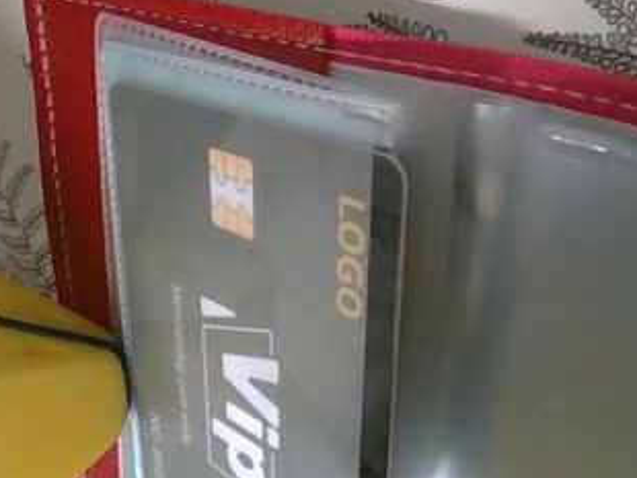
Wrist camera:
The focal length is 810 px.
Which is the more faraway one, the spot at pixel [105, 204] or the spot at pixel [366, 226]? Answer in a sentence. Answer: Looking at the spot at pixel [105, 204] and the spot at pixel [366, 226], the one further back is the spot at pixel [105, 204].
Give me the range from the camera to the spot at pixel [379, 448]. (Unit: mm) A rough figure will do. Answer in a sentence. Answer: The spot at pixel [379, 448] appears at a camera distance of 101 mm.
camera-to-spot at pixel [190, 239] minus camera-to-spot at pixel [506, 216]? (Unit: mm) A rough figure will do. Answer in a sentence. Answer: The front-to-back separation from the spot at pixel [506, 216] back to the spot at pixel [190, 239] is 25 mm.
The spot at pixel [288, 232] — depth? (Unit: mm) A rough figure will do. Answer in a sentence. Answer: In camera coordinates, the spot at pixel [288, 232] has a depth of 100 mm.
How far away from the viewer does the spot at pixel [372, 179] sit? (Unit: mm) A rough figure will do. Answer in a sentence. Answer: From the lens, the spot at pixel [372, 179] is about 89 mm away.
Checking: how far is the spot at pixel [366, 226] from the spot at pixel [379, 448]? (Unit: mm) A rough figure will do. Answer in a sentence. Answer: A straight line from the spot at pixel [366, 226] to the spot at pixel [379, 448] would be 29 mm long.
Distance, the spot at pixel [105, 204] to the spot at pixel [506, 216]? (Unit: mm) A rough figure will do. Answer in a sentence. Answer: From the spot at pixel [105, 204] to the spot at pixel [506, 216] it is 67 mm.
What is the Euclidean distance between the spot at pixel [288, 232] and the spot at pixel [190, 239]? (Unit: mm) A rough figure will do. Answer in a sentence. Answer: The straight-line distance between the spot at pixel [288, 232] and the spot at pixel [190, 239] is 20 mm.
